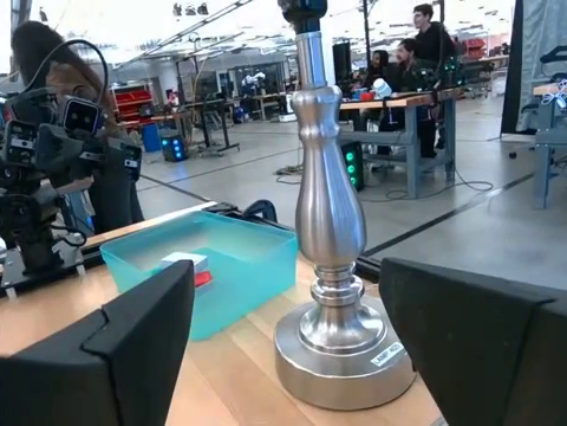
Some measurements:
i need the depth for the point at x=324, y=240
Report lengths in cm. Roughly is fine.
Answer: 31cm
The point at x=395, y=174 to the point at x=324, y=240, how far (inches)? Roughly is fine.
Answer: 162in
